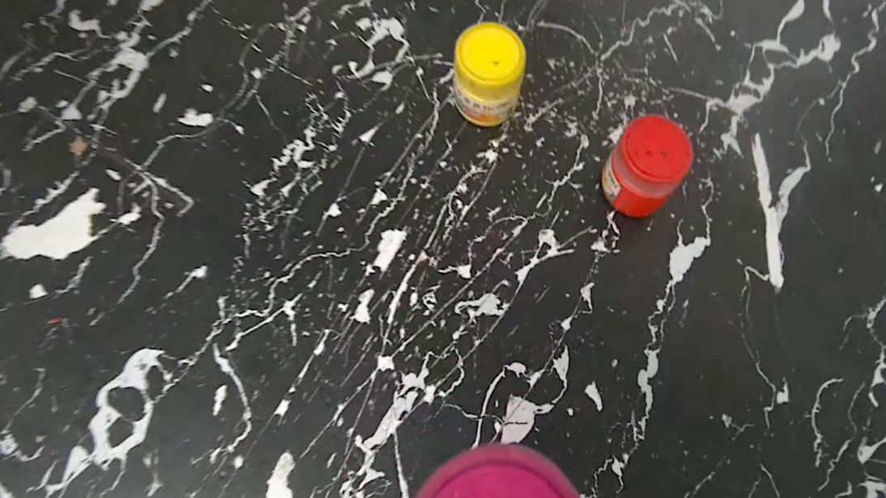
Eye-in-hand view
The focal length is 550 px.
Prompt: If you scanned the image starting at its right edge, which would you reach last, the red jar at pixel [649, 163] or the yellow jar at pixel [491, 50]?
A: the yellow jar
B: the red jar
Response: A

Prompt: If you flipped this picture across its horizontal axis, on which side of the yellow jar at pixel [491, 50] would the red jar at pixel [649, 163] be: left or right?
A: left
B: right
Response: B

